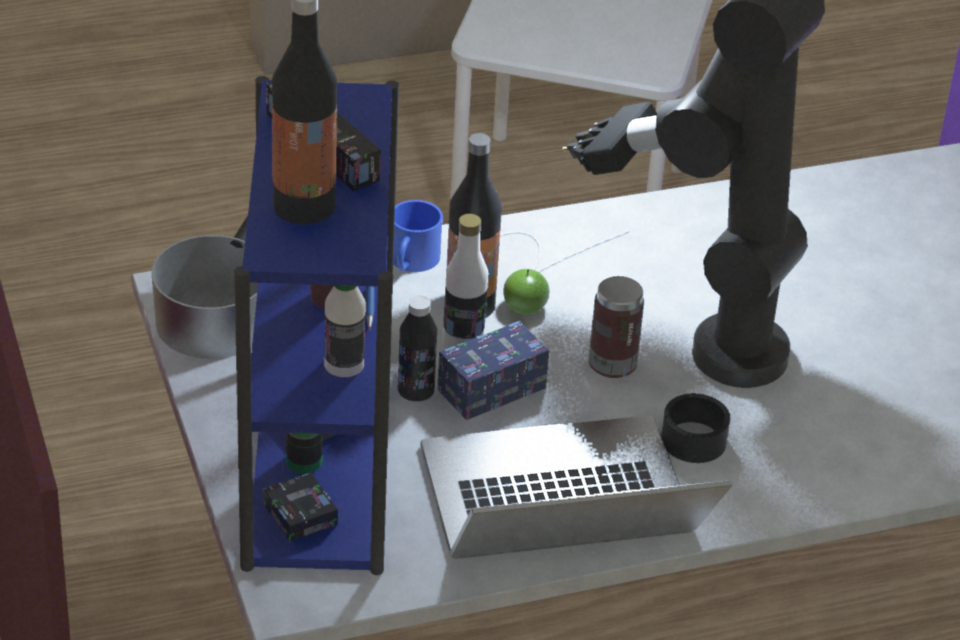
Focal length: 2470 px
**Question:** How far off is the bottle at [344, 331] from whoever took this picture?
**Answer:** around 3.09 meters

**Question:** How far off is pixel [536, 449] from whoever took this picture?
**Answer:** around 3.42 meters

**Question:** How far off is the marker at [369, 305] from whoever took this picture?
**Answer:** around 3.24 meters

**Question:** How far off is pixel [520, 361] from whoever took this picture?
**Answer:** around 3.46 meters

**Question:** How far off is the box at [492, 370] from whoever took this picture?
**Answer:** around 3.45 meters

**Question:** How far off is pixel [14, 506] from whoever took this picture?
**Answer:** around 3.27 meters

